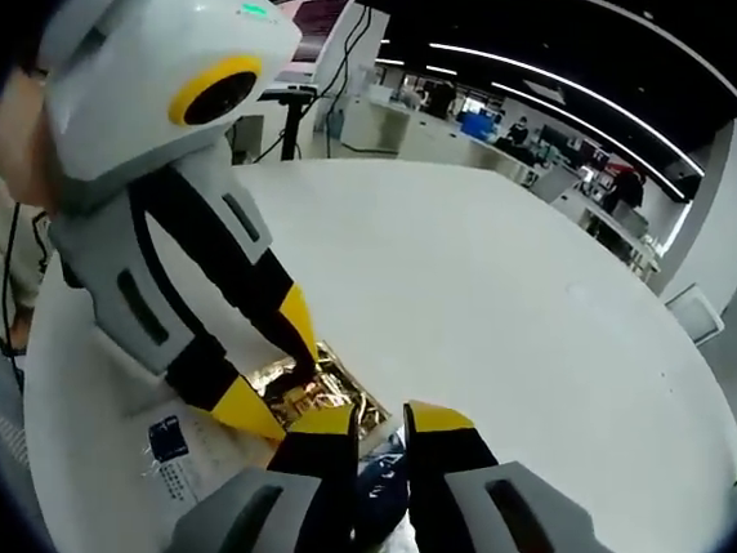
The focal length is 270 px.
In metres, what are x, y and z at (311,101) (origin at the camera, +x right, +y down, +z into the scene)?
(-0.119, -0.353, 0.460)

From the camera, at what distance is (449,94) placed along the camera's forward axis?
3455mm

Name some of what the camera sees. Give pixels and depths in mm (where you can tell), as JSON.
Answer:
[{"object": "dark packet", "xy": [382, 472], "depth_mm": 108}, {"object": "blue label", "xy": [165, 459]}, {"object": "monitor", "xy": [308, 27]}]

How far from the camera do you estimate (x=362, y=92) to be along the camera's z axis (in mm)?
3079

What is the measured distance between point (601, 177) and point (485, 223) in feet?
15.80

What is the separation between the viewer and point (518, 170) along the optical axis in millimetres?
2222

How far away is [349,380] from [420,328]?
0.236ft

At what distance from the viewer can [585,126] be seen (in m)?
3.28

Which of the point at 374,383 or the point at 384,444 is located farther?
the point at 374,383

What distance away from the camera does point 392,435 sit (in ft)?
0.42

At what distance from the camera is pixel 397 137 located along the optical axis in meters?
3.40

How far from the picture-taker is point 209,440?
0.10m

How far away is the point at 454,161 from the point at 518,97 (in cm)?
353.9

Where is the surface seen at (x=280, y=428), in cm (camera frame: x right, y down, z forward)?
(-4.0, 6.8, 10.4)

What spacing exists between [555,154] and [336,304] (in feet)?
17.63

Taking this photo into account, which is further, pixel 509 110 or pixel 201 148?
pixel 509 110

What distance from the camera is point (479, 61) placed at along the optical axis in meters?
3.50

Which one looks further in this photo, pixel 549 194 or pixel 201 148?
pixel 549 194
